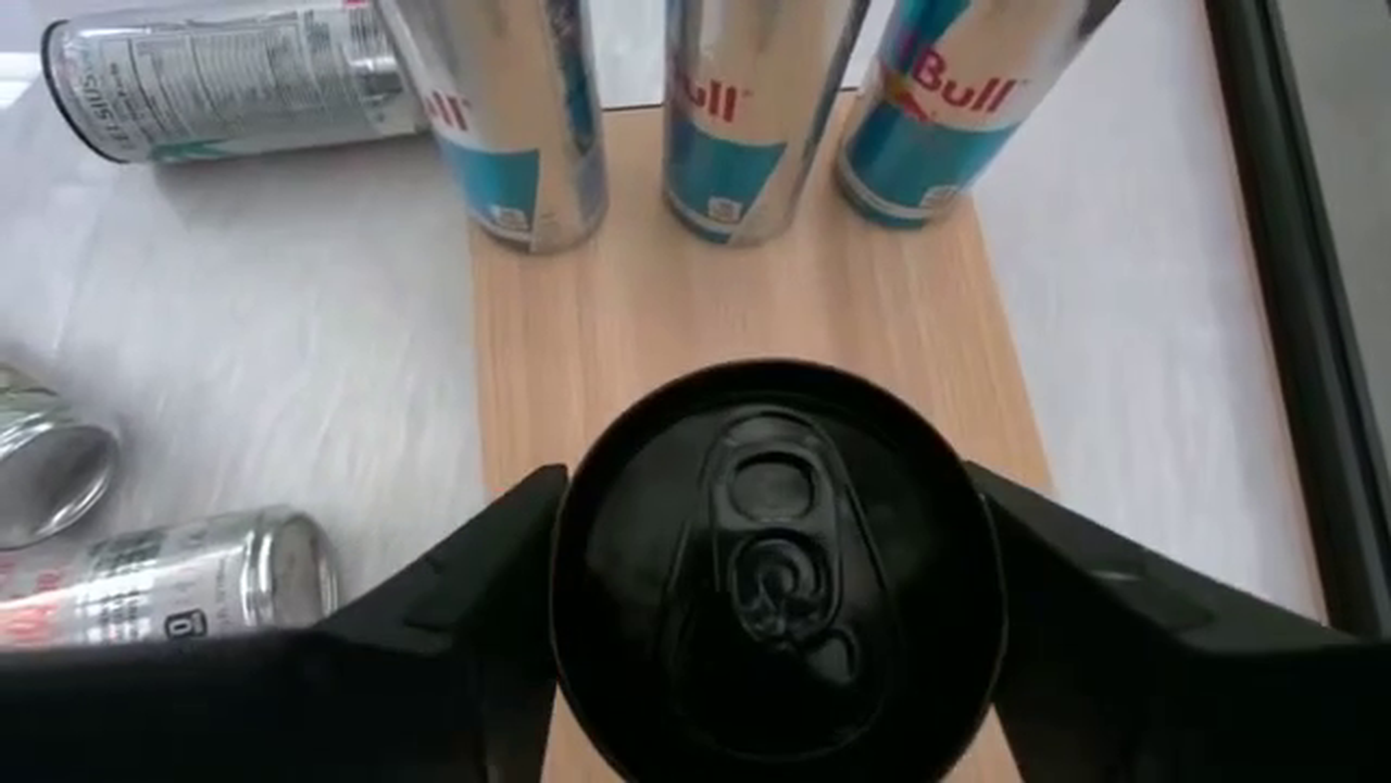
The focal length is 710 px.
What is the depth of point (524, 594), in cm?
7.7
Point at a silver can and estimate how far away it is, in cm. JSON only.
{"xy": [224, 575], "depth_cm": 21.5}
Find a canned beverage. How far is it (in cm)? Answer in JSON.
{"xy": [500, 53], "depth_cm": 16.5}
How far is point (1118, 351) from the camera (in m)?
0.314
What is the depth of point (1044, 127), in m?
0.345
